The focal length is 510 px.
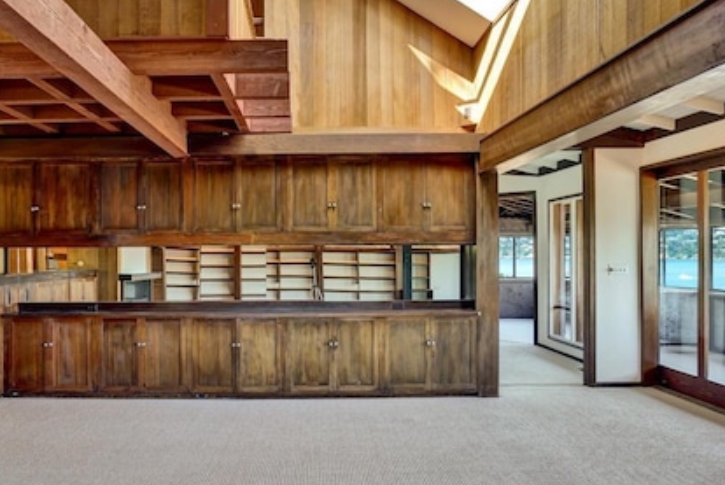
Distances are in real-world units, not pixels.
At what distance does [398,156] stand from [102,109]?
268cm

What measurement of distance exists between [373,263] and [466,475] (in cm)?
391

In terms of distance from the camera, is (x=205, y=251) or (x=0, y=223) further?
(x=205, y=251)

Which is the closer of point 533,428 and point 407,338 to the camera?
point 533,428

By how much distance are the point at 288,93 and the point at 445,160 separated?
1961 mm

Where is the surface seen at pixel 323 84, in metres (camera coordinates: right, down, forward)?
(-0.42, -1.62, 5.25)

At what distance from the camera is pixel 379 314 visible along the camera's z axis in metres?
4.90

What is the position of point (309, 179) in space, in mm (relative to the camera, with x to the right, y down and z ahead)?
(-537, -616, 4982)

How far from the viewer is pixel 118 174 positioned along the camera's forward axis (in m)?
4.80

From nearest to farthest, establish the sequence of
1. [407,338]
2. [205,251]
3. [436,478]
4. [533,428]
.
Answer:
[436,478]
[533,428]
[407,338]
[205,251]

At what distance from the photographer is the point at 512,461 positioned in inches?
136

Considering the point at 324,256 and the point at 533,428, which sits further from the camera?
the point at 324,256

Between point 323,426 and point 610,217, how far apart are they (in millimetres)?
3655

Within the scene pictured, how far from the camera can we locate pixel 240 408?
4389 mm

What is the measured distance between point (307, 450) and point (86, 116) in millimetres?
3078

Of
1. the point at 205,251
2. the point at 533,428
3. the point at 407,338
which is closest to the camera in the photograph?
the point at 533,428

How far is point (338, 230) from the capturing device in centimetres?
499

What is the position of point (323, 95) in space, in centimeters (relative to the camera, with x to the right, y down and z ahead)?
(-42, -151, 525)

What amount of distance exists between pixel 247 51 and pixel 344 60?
8.34 ft

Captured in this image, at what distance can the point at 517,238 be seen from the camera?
11.5m

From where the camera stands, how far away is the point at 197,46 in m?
2.90

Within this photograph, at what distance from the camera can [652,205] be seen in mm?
5610

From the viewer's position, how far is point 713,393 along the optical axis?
4876 millimetres
